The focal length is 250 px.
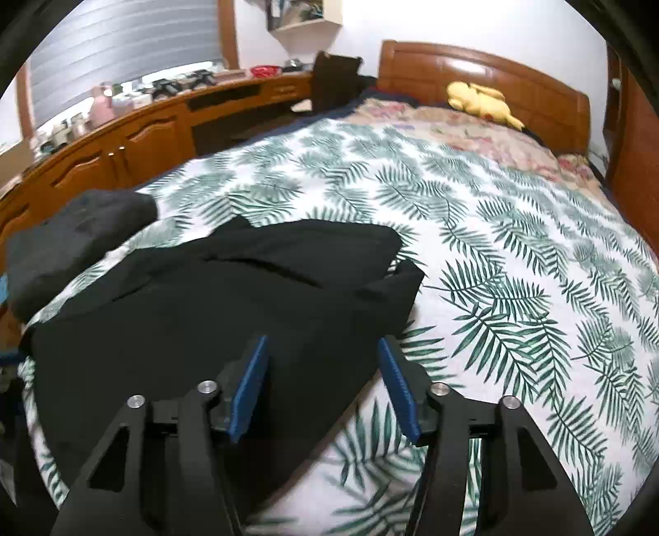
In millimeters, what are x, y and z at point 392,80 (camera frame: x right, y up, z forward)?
(465, 1272, 1270)

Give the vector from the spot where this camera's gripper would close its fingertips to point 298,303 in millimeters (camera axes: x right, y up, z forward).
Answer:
(-15, 19, 22)

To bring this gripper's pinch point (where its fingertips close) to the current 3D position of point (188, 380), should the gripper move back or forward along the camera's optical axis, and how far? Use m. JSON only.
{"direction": "back", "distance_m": 0.021}

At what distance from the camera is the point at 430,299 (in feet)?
0.81

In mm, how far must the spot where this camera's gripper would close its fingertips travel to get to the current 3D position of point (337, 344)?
13

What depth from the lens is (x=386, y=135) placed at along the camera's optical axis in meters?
0.70

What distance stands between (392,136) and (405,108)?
656 millimetres

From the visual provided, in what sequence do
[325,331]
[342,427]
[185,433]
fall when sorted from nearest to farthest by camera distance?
[185,433] < [325,331] < [342,427]

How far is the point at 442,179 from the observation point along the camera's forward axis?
0.46m

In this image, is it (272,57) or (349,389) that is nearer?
(349,389)

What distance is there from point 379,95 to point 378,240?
4.812ft

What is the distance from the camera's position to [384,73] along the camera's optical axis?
1277 mm

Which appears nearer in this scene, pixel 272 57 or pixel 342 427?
pixel 342 427

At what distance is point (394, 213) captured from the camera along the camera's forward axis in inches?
14.42

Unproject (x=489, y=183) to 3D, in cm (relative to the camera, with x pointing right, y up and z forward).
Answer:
(39.1, 21.1, 47.0)

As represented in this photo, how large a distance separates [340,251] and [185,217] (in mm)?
302

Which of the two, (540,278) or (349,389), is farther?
(540,278)

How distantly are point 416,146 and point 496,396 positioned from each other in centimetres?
68.8

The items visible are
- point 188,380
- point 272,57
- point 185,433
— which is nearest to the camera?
point 185,433

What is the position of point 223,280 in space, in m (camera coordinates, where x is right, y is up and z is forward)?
(-0.066, -0.005, 0.162)

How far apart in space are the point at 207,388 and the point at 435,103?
1.61 metres

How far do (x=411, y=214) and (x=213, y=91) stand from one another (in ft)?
4.03

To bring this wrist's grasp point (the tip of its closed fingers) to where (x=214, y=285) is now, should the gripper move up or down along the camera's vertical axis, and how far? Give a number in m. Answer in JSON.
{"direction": "up", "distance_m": 0.028}

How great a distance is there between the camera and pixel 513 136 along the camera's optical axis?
83.2 cm

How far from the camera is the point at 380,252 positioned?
0.718 feet

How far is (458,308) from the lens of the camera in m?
0.24

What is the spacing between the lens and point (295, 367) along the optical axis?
12.2 cm
